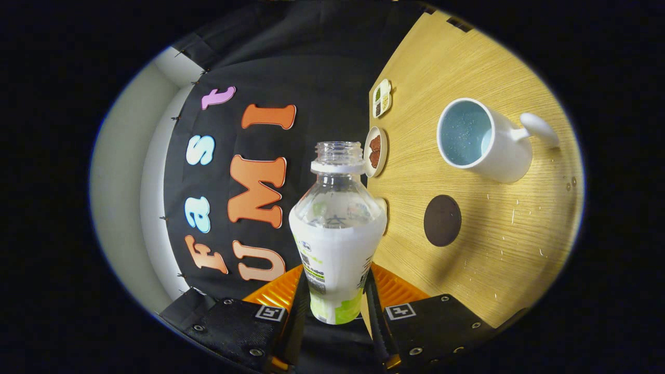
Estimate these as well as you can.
How far into the scene is the round dark brown coaster at [442, 220], counting from the camera?
Options: 525 millimeters | 247 millimeters
=> 247 millimeters
Estimate the distance that separates pixel [313, 180] and the round dark brown coaster at [442, 220].
Options: 291 millimeters | 145 millimeters | 583 millimeters
=> 583 millimeters
Does pixel [454, 227] appear deeper in the image than pixel [251, 252]?
Options: Yes | No
=> No
Estimate depth: pixel [241, 289].
Options: 728 millimeters | 493 millimeters | 333 millimeters
=> 728 millimeters
At what distance from the camera does pixel [316, 141] appear?
Options: 421 millimeters | 239 millimeters | 136 millimeters | 742 millimeters
=> 742 millimeters
Pixel [377, 194] — depth?
Options: 545 millimeters | 3529 millimeters | 1016 millimeters | 1893 millimeters
=> 545 millimeters
Let me know the depth of pixel [313, 180].
Options: 1571 millimeters | 742 millimeters
=> 742 millimeters
How much distance lies between pixel [316, 141] and pixel [251, 252], point to point?
Options: 692 millimeters | 1680 millimeters | 1078 millimeters | 2618 millimeters
=> 692 millimeters
